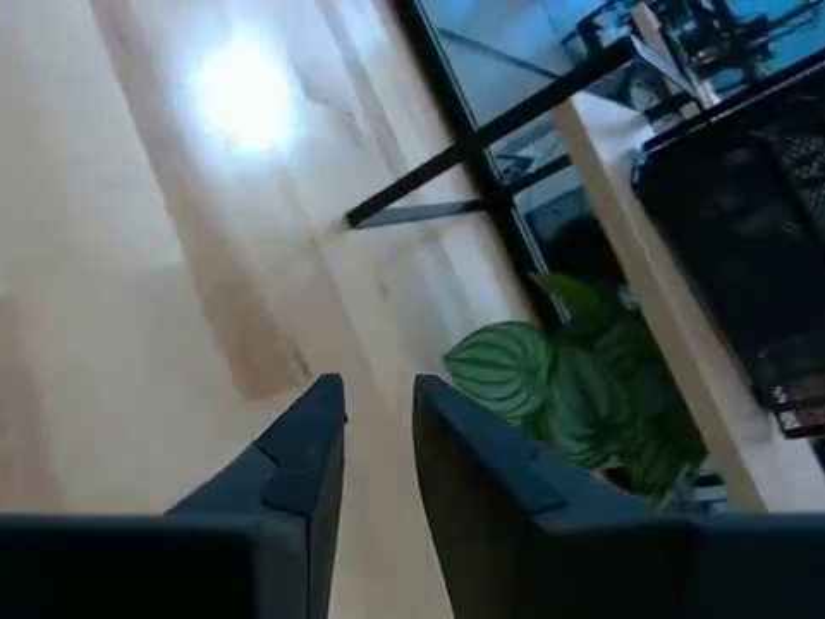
Q: Tell me which way, left or right, the TCP should go for the plant.
A: Right.
Q: Checking: how far is the plant from my camera right now?
A: 31.2 centimetres.
